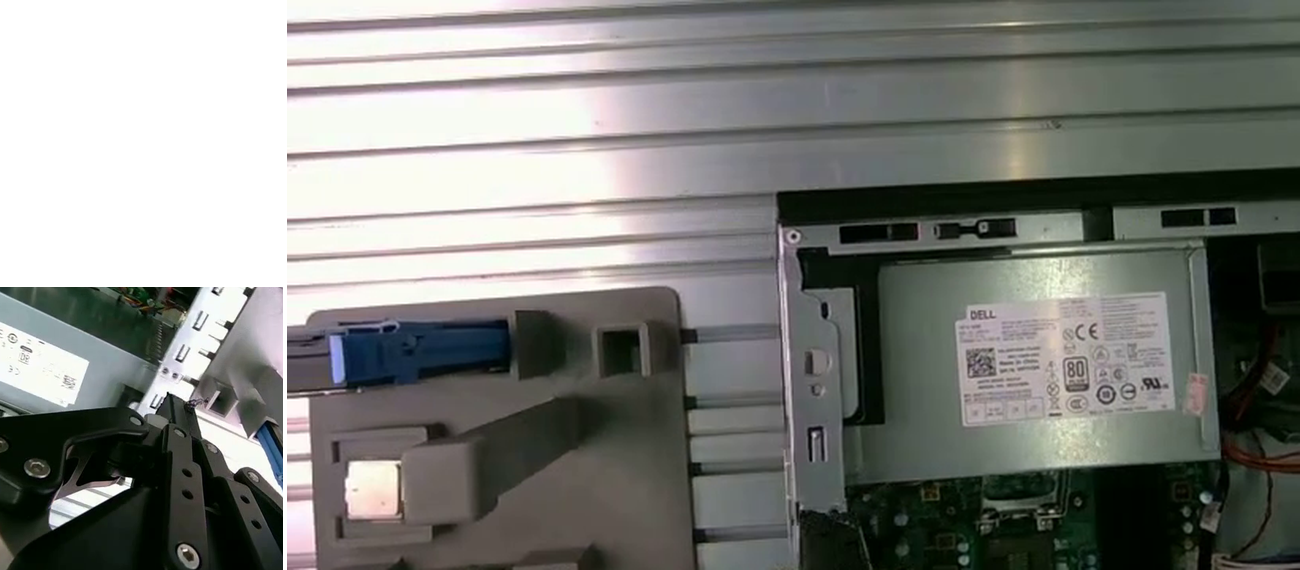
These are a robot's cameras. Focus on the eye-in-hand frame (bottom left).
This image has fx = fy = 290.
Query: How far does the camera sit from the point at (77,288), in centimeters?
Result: I'd estimate 27.6 cm.
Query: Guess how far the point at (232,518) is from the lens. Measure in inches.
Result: Close to 3.3 in.
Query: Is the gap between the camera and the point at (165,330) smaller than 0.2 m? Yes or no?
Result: no
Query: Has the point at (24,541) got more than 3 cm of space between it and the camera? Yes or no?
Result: yes
